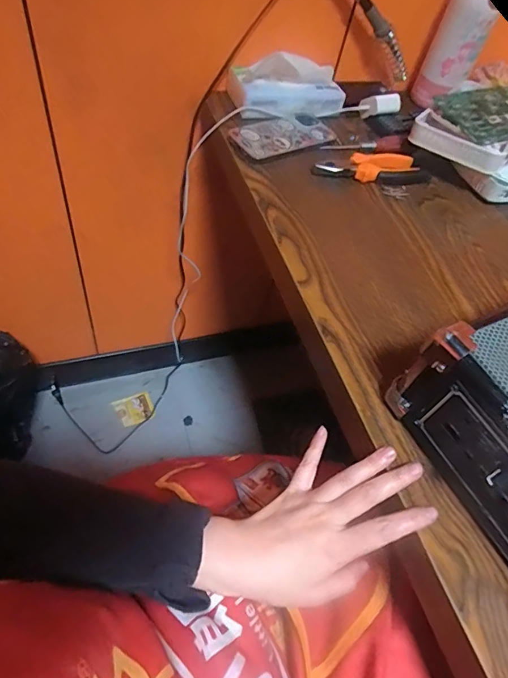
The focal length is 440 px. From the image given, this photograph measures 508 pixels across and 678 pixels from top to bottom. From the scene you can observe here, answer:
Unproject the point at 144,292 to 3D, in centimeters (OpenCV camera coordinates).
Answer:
(-25.1, -10.7, 99.2)

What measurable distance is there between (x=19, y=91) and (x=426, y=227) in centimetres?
47.1

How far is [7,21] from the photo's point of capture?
342mm

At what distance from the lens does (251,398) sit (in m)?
1.156

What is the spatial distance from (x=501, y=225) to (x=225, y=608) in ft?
1.692

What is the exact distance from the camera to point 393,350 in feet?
1.324

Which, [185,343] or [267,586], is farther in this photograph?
[185,343]

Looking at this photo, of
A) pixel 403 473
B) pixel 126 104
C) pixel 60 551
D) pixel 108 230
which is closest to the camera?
pixel 60 551

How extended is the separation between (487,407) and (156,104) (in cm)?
60.0

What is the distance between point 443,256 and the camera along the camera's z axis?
49.0 centimetres

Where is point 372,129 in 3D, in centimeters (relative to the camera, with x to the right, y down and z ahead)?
(17.4, -30.8, 63.5)

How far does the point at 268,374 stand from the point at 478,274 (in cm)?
73.1

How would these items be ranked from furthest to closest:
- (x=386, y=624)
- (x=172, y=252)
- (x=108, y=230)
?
1. (x=172, y=252)
2. (x=108, y=230)
3. (x=386, y=624)

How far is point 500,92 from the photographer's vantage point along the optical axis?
56.1cm

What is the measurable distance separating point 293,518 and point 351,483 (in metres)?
0.051

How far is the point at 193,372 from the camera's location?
116.7 cm

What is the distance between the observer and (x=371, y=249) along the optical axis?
0.479 meters

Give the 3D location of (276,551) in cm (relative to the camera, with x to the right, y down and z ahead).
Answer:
(1.6, 15.2, 32.1)

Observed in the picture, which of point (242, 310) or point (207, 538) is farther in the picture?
point (242, 310)

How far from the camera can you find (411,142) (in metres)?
0.542

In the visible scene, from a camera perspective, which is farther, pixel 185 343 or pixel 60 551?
pixel 185 343

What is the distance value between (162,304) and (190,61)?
1.798ft

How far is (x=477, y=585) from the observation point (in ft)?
0.991
